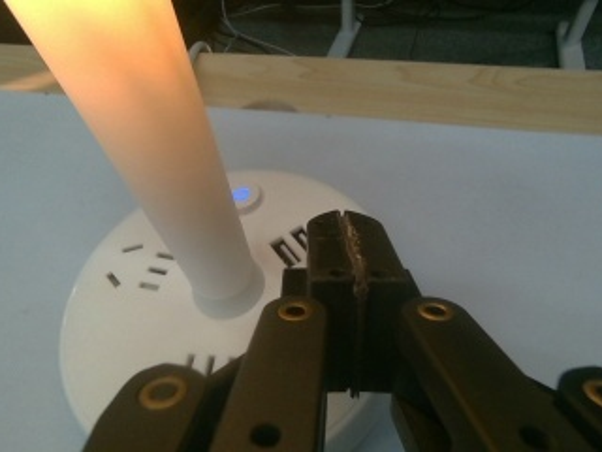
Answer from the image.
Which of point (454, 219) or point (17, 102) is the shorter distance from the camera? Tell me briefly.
Looks like point (454, 219).
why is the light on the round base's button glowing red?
it's glowing blue, not red
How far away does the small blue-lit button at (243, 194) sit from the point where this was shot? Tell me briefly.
Estimated at 16.0cm.
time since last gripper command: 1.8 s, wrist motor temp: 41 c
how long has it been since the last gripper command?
it's been 1.8 s since the last gripper command.
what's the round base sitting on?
a pale, whitish-blue tabletop
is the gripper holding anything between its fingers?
no, the fingers are closed with nothing between them.
